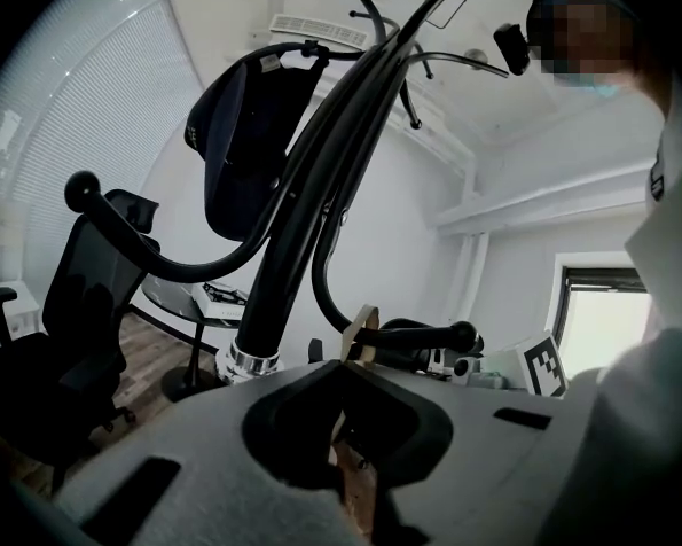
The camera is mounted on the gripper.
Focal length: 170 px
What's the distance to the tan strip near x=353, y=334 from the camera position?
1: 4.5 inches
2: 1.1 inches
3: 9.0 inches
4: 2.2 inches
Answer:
1: 4.5 inches
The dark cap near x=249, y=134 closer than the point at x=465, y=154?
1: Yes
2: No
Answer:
1: Yes
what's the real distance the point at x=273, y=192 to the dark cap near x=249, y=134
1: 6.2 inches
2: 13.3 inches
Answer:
1: 6.2 inches
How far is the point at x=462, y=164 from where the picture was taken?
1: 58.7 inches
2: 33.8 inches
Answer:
1: 58.7 inches
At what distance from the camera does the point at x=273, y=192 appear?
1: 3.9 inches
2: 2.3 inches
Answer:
1: 3.9 inches
